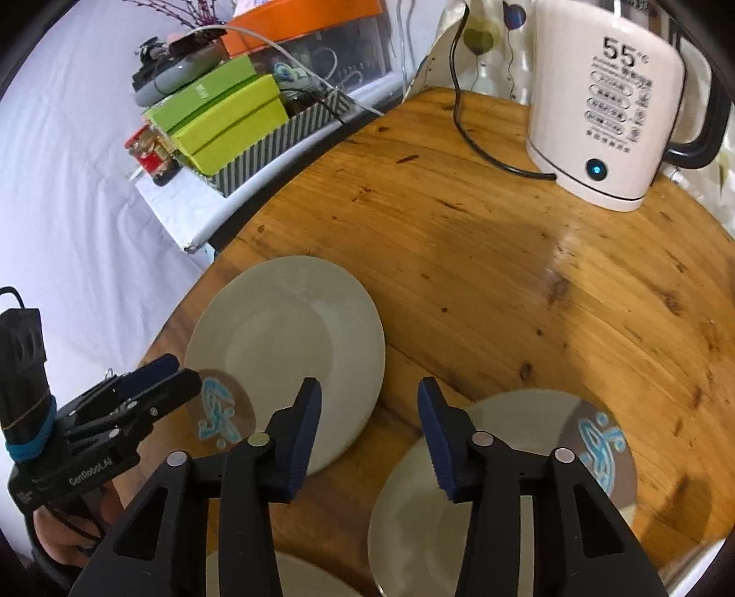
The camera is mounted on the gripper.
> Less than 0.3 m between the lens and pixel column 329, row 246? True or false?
true
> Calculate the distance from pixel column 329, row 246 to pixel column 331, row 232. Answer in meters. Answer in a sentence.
It comes to 0.015 m.
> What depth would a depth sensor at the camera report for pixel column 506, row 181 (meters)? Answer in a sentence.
I'd say 0.207 m.
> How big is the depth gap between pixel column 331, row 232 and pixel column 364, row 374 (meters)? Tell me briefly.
About 0.076 m further away.
